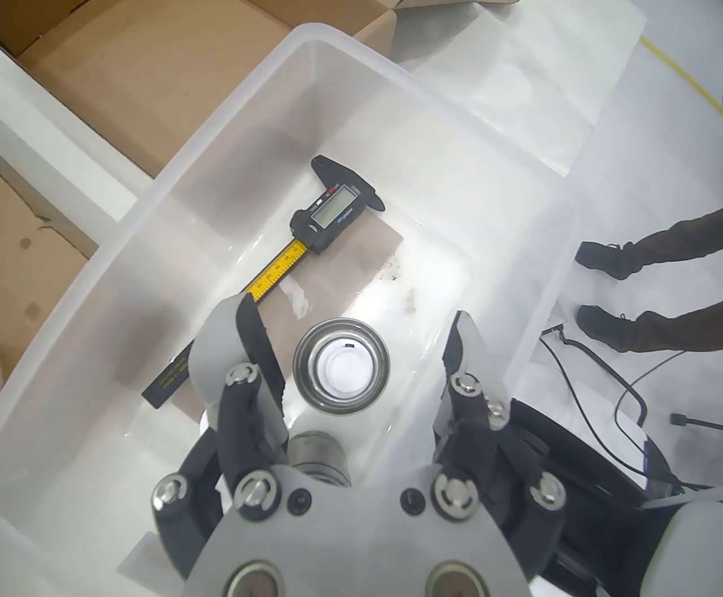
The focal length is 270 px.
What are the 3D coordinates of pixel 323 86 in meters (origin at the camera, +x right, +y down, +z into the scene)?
(-0.021, -0.142, 0.167)

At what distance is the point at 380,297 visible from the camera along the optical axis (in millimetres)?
226

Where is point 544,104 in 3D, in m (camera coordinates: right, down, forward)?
(0.208, -0.227, 0.281)

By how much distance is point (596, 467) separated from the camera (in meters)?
0.579

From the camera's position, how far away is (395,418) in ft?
0.700

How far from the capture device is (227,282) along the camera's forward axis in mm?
213

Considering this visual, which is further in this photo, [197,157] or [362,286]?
[362,286]

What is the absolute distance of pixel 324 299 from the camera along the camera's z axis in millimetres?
219

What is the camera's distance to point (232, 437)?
7.4 centimetres

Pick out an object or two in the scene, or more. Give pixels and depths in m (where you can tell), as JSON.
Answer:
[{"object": "caliper", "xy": [334, 212], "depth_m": 0.214}, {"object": "clear bin", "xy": [480, 186]}, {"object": "round metal can", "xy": [340, 367], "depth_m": 0.214}]

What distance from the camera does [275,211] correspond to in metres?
0.225

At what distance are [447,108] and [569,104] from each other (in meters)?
0.266

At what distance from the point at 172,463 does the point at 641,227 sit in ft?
5.812

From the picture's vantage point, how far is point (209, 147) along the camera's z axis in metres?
0.131

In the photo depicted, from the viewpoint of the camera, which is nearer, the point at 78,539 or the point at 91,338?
the point at 91,338

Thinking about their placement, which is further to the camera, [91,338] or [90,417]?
[90,417]

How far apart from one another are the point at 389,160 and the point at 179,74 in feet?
0.712

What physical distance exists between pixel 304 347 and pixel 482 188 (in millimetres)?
171
